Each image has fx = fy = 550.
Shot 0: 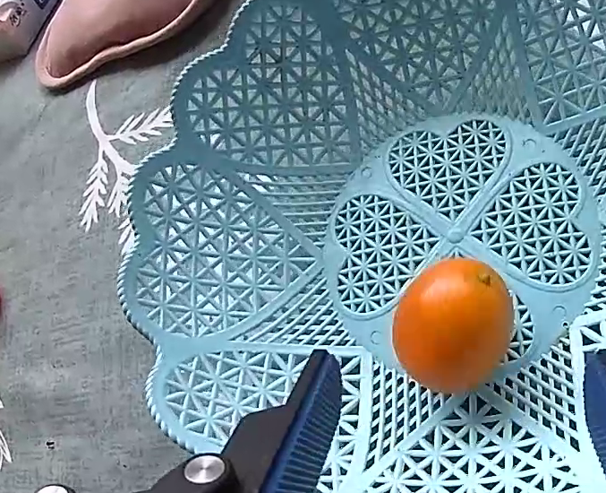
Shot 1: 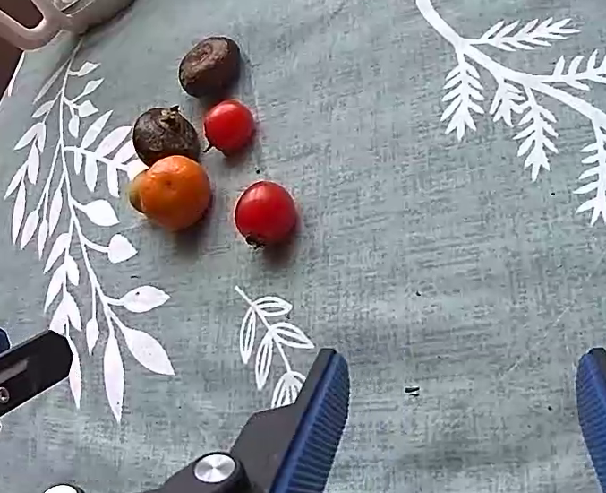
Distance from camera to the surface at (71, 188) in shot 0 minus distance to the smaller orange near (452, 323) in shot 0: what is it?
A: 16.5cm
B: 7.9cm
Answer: A
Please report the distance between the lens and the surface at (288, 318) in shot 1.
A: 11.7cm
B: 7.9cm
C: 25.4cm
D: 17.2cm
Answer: C
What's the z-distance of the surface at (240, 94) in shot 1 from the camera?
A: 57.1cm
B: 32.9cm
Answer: B
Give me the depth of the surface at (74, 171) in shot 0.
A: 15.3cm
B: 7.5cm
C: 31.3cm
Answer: C
